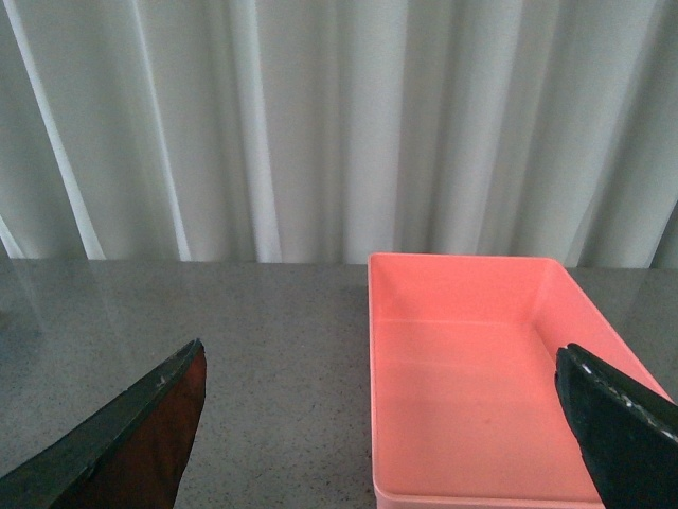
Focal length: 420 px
Prompt: How far is the bin at (477,371) from pixel (265,226)?
A) 40.7 centimetres B) 23.8 centimetres
Response: A

Prompt: How far back from the lens is the bin at (477,371)?
A) 51.1 centimetres B) 29.1 centimetres
Response: A

Prompt: Is pixel (290,401) more distant from the camera than 20 centimetres?
A) Yes B) No
Response: A

Prompt: Guess how far pixel (516,319) is from the lens.
A) 59.0 centimetres B) 31.5 centimetres
Response: A

